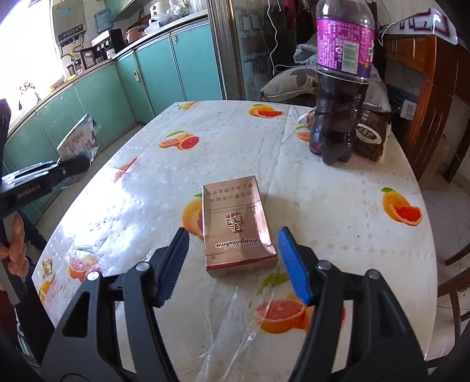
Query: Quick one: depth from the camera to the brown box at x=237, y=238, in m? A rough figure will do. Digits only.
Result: 0.14
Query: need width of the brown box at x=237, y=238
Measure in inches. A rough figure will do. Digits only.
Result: 2
